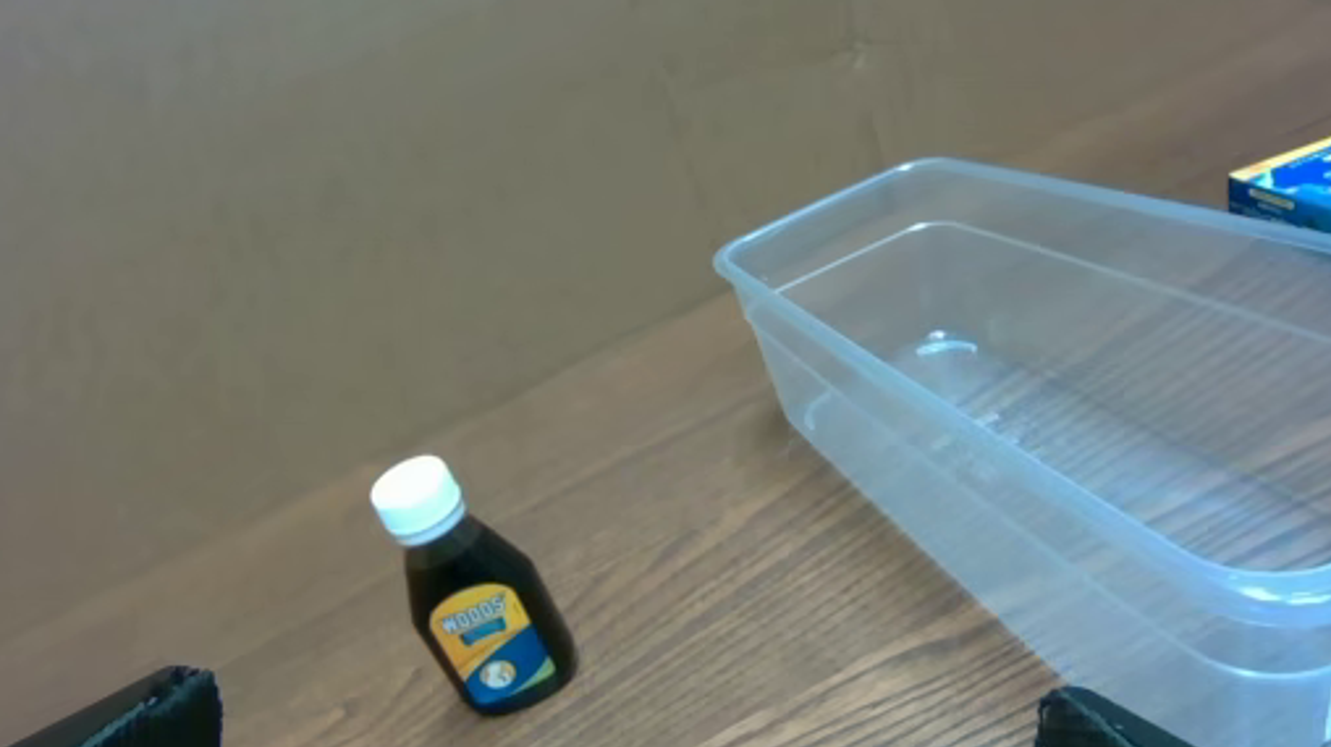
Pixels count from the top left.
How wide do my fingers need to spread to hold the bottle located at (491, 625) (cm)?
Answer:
4.8 centimeters, roughly.
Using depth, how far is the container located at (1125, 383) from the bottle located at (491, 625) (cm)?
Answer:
~28.6 centimeters
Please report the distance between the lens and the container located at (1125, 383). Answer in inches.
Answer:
I'd estimate 14.4 inches.
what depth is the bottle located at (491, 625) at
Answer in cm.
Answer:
That's 32.6 centimeters.
